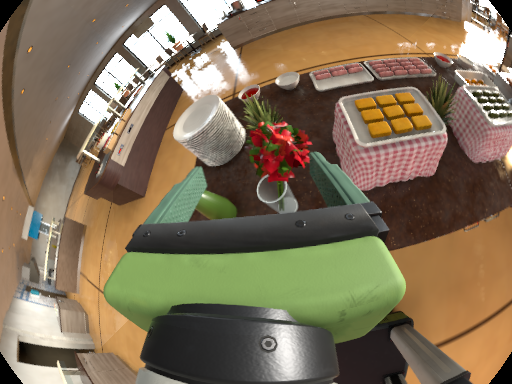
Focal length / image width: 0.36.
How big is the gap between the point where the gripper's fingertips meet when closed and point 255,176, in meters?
0.460

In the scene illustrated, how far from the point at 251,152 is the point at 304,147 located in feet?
0.331

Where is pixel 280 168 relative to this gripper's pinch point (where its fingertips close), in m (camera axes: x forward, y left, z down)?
(0.140, -0.045, -0.019)

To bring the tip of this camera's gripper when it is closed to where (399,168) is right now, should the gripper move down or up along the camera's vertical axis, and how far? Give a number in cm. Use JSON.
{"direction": "up", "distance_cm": 3.8}

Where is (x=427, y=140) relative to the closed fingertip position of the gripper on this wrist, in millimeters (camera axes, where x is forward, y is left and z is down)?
(96, -405, -99)

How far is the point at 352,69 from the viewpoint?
622mm

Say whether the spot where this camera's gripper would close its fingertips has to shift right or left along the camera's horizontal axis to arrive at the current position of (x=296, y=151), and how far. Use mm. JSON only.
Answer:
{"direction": "right", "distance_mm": 74}

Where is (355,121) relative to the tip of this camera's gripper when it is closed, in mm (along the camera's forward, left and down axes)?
(198, -248, -152)

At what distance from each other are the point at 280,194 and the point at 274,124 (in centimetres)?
20.4

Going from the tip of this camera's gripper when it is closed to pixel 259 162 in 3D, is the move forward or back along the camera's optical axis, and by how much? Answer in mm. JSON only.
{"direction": "forward", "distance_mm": 137}

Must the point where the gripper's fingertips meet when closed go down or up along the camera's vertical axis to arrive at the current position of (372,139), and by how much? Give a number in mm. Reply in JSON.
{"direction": "up", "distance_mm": 98}

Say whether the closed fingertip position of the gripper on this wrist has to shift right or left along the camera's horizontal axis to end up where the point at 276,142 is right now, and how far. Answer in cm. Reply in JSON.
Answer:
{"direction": "right", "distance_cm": 3.6}

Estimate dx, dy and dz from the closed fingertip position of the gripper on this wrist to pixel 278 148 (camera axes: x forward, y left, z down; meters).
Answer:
(0.112, -0.038, -0.050)

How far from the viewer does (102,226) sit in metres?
3.136

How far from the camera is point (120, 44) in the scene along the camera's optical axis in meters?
4.652

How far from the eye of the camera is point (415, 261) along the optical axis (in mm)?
853

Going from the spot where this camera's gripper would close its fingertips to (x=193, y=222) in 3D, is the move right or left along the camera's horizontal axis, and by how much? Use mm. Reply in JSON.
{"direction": "left", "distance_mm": 28}

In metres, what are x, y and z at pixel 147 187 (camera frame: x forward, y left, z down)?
(2.604, 1.769, -0.073)

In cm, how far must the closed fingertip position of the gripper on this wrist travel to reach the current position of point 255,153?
16.2
